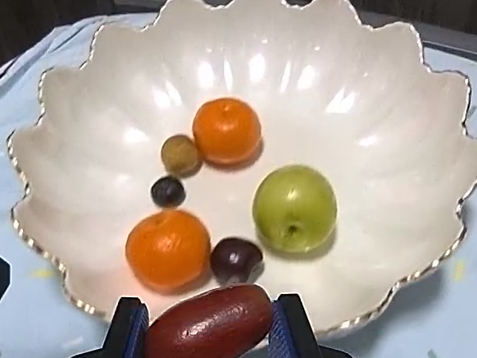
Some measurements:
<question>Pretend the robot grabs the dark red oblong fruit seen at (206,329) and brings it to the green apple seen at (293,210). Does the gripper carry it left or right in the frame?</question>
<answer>Right.</answer>
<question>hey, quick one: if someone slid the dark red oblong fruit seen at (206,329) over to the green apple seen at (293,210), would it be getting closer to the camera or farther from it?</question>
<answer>Farther.</answer>
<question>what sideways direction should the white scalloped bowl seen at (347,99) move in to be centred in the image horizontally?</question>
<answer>Left.</answer>
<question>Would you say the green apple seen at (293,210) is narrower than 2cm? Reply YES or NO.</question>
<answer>NO.</answer>
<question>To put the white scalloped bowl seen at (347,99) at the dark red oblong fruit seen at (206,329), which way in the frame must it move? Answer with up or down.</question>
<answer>Down.</answer>
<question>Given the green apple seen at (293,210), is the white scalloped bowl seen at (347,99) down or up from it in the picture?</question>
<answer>Up.</answer>
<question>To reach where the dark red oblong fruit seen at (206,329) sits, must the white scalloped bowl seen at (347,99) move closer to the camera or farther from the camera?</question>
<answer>Closer.</answer>
